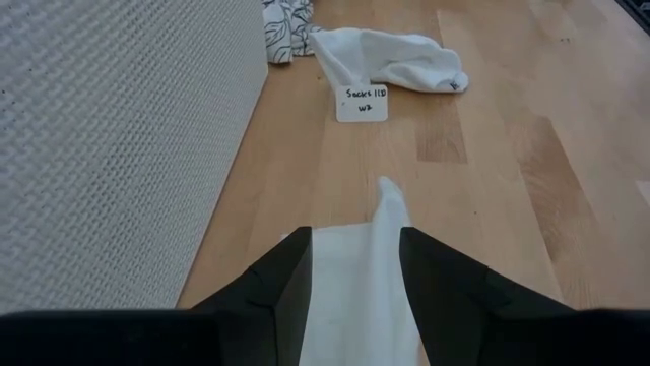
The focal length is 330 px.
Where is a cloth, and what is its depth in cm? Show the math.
Pixel: (364, 56)
Edges: (318, 58), (460, 62)
Span in pixels = sqrt((460 - 318)^2 + (62 - 58)^2) = 142 px
True span ≈ 14.7 cm
Distance = focal length * true span / span in pixels = 330 * 14.7 / 142 = 34.2 cm
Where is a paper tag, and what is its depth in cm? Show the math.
Pixel: (362, 101)
Edges: (336, 103), (386, 103)
Span in pixels = 386 - 336 = 50 px
True span ≈ 4.7 cm
Distance = focal length * true span / span in pixels = 330 * 4.7 / 50 = 31.0 cm
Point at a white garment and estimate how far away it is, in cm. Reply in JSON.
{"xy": [362, 333], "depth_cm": 19.0}
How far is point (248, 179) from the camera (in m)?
0.275
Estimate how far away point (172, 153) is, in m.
0.191
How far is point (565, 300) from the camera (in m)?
0.205
